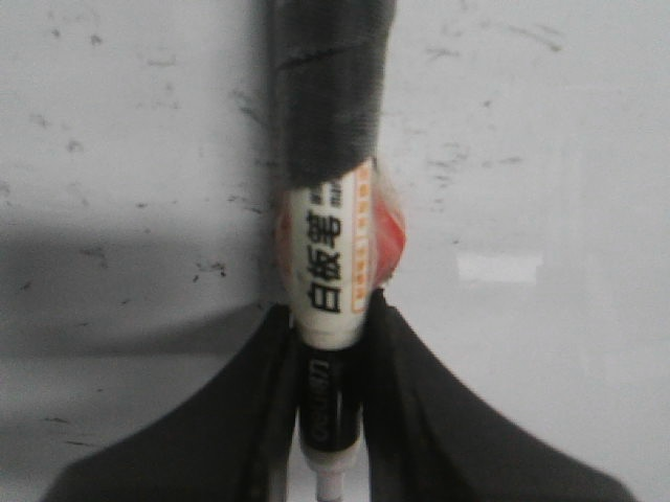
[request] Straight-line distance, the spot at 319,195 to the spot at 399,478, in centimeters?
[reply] About 4.9 centimeters.
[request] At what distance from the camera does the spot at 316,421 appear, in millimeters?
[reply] Roughly 112 millimeters from the viewpoint.
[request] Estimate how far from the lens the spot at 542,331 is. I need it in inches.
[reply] Roughly 5.9 inches from the viewpoint.
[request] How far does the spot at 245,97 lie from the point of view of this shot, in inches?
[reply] About 4.3 inches from the camera.
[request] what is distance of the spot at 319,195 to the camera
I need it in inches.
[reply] Depth: 3.8 inches.
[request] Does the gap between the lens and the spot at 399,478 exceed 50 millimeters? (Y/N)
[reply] Y
